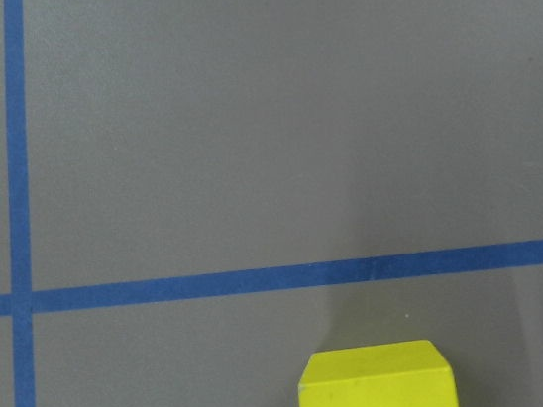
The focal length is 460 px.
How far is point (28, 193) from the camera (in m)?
0.218
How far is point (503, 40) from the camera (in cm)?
20.1
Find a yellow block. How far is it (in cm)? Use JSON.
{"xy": [388, 389], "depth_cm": 14.5}
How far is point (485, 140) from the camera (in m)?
0.197
